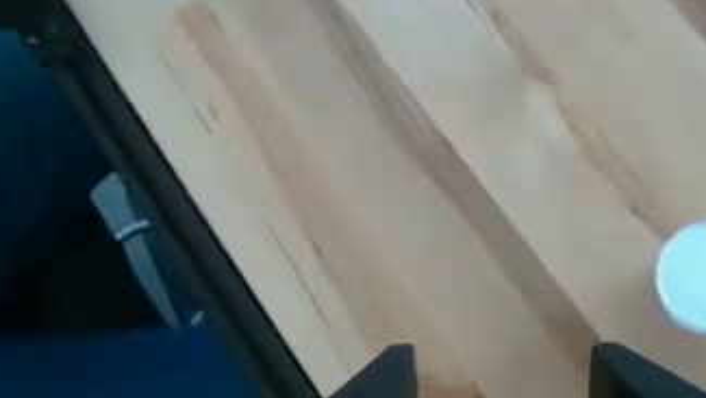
### What's the distance to the surface at [244, 253] from the camera position, in metres? Number only.
0.283

### Find the real distance, not the image one, between the surface at [227, 220] and the surface at [161, 370]. Give it in metres. Number only.
0.257

### depth of the surface at [70, 383]
Give it in metres. Number only.
0.513

### Which of the surface at [161, 370] and the surface at [290, 68] is the camera farther from?
surface at [161, 370]

### Which is closest to the camera between the surface at [227, 220] and the surface at [85, 305]?
surface at [227, 220]

### Compute the depth of the surface at [142, 127] in camera coordinates. Give it in metres. Number only.
0.312

